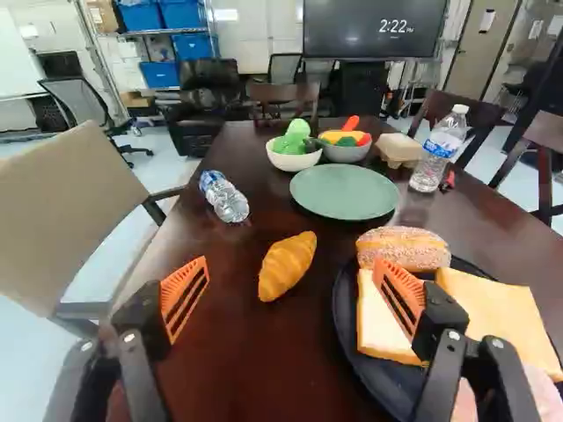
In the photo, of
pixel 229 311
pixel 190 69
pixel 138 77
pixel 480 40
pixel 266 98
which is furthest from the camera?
pixel 480 40

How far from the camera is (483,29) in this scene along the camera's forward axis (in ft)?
10.887

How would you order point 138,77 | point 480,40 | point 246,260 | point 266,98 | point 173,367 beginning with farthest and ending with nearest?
1. point 480,40
2. point 138,77
3. point 266,98
4. point 246,260
5. point 173,367

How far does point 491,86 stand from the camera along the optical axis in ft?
12.579

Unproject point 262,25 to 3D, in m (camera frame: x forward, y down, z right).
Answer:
(2.800, -2.618, -0.382)

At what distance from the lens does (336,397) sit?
0.675ft

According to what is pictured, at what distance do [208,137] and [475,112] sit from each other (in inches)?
92.45

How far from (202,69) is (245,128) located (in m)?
2.030

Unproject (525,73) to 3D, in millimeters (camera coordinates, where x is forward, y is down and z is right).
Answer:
(3649, -2699, 4345)

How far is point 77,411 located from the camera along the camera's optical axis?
0.075 metres

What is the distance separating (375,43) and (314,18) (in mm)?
747

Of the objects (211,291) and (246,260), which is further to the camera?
(246,260)

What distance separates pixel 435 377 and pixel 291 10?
3869 mm

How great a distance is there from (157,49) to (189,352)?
415.6cm

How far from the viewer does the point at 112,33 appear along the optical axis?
2272 millimetres

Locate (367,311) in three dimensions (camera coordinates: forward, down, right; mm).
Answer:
(253, 112, 93)

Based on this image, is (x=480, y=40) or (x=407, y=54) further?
(x=480, y=40)

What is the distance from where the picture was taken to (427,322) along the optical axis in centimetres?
11.0

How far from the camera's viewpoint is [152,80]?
278.5 cm

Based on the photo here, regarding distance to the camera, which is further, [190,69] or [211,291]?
[190,69]

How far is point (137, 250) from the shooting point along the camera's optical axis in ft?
2.410

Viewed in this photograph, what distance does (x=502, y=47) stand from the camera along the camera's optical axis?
11.292 feet

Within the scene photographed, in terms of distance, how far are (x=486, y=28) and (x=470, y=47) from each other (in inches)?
12.75
